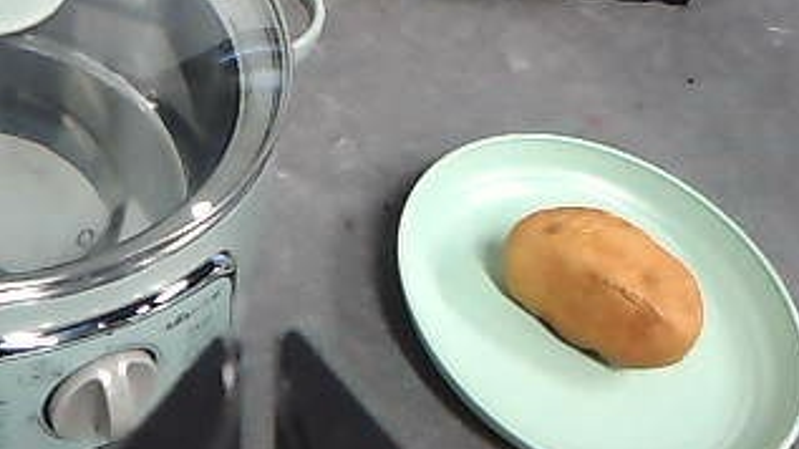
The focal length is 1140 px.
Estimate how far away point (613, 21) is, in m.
0.754
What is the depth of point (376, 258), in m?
0.570
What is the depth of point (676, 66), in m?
0.733
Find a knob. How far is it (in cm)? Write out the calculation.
Position in the image: (107, 394)
Opposite edges: (51, 427), (155, 375)
Span in the image = √((155 - 51)² + (427 - 375)²) = 116 px
Actual span ≈ 3.7 cm
Distance = focal length × actual span / span in the image = 1140 × 3.7 / 116 = 36.4 cm
